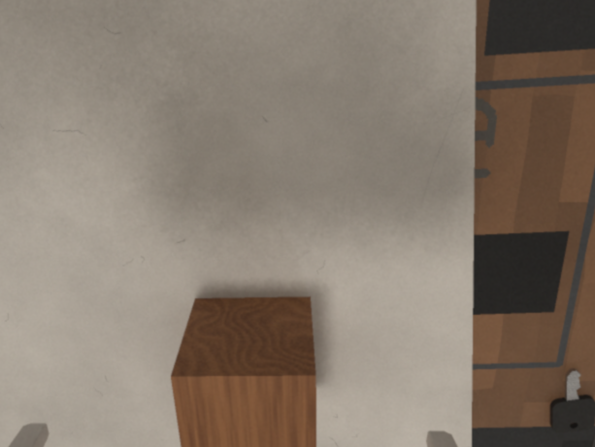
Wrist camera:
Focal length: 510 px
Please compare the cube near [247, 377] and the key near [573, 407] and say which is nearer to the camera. The cube.
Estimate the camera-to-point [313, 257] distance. ~23.1 cm.
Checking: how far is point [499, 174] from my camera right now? ~21.8 cm.
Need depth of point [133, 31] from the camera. ~19.1 cm.
